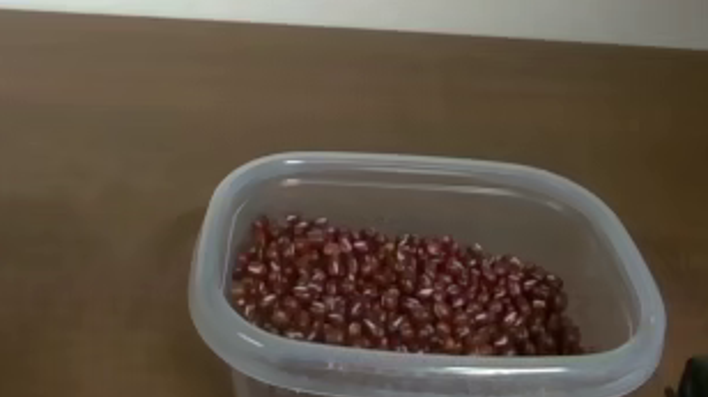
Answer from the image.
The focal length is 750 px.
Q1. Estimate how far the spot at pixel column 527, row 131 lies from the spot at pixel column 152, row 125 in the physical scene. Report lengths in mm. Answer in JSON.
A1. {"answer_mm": 247}

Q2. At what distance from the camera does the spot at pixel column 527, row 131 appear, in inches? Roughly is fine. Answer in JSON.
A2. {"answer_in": 20}

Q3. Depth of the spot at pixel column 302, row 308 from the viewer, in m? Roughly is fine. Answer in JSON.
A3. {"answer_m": 0.28}

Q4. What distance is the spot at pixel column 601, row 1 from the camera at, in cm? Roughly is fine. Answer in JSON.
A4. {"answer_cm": 62}

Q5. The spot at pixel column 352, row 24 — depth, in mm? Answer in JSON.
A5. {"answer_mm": 619}

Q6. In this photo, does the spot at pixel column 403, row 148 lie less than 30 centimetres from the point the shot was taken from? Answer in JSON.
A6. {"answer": false}

